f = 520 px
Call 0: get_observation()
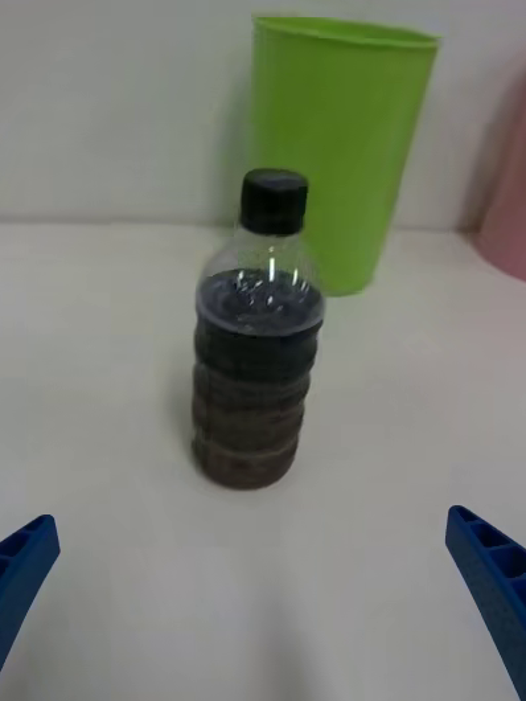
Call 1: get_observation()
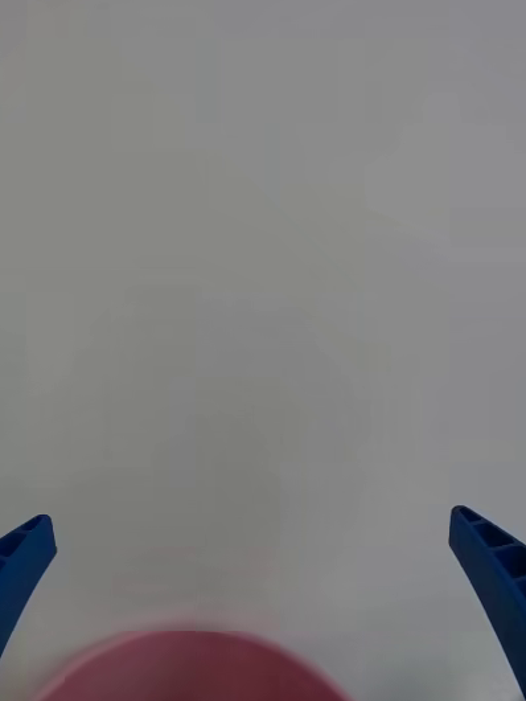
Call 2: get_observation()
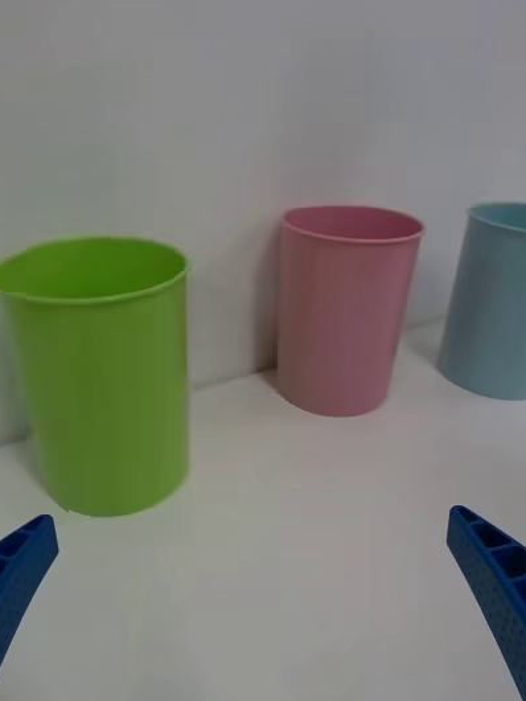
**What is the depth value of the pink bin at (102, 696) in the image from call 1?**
23.3 cm

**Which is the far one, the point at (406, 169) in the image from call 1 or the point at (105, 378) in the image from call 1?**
the point at (406, 169) in the image from call 1

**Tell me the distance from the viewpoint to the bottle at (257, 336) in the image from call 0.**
25.0 cm

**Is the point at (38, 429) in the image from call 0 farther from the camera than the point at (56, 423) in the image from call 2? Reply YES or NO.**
NO

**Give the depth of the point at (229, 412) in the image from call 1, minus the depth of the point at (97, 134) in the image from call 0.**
-32.3 cm

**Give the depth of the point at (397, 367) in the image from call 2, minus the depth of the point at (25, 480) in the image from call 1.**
54.2 cm

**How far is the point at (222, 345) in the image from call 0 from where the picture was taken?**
25.7 cm

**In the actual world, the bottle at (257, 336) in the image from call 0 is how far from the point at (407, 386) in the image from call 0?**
20.7 cm

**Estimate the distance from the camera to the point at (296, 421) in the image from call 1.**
25.4 cm

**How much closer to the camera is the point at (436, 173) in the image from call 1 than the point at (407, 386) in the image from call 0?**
16.0 cm

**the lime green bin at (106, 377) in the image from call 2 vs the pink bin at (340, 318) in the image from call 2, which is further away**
the pink bin

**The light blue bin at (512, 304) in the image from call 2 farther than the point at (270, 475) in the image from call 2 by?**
9.1 cm

